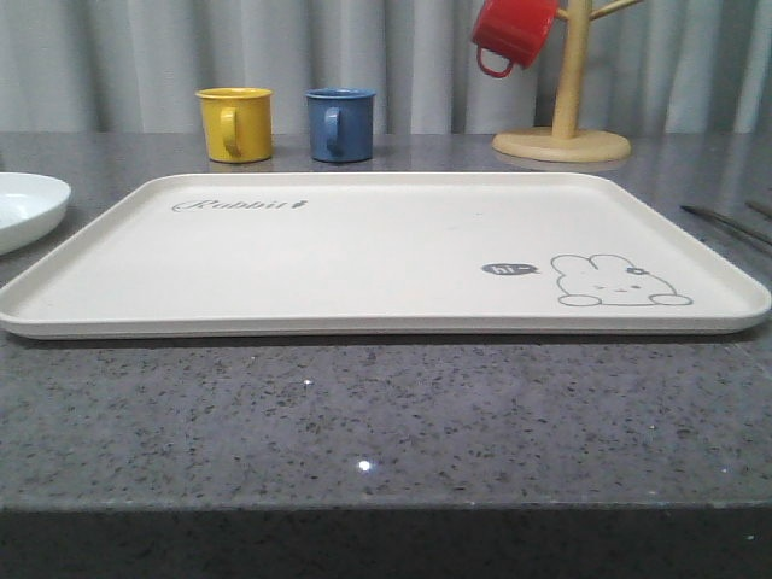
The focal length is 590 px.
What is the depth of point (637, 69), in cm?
80.4
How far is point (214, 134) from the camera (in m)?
0.601
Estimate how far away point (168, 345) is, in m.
0.273
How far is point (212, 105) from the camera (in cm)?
59.2
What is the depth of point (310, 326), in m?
0.267
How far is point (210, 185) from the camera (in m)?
0.504
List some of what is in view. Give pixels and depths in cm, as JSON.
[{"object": "grey curtain", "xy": [658, 66], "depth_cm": 81.1}, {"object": "cream rabbit serving tray", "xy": [655, 270], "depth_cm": 34.6}, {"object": "red enamel mug", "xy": [520, 31], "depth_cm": 60.9}, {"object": "wooden mug tree stand", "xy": [565, 141], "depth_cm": 66.7}, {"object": "blue enamel mug", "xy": [341, 120], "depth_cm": 59.1}]
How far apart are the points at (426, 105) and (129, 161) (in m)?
0.438
